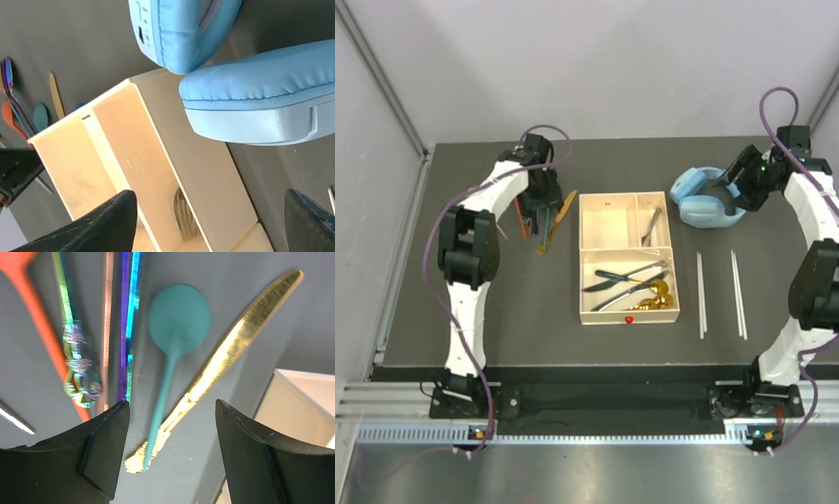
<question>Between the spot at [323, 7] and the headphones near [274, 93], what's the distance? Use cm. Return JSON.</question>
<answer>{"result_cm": 9.8}</answer>
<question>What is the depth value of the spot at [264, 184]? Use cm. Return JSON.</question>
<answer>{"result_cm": 32.2}</answer>
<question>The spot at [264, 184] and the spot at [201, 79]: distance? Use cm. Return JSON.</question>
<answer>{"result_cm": 14.8}</answer>
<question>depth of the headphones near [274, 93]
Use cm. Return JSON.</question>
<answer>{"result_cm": 17.8}</answer>
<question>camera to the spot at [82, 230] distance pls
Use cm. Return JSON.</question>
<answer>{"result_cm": 10.1}</answer>
